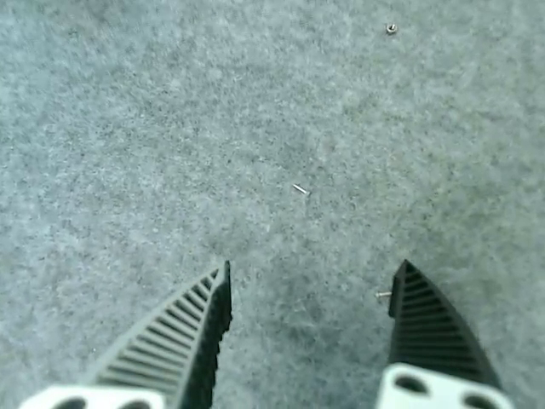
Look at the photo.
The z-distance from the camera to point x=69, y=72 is 17.0 cm.
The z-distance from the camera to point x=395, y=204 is 15.5 cm.
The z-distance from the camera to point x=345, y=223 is 15.3 cm.
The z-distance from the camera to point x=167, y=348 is 8.4 cm.
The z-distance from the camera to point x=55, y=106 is 16.7 cm.
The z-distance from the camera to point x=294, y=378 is 14.5 cm.
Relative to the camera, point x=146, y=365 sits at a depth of 7.9 cm.
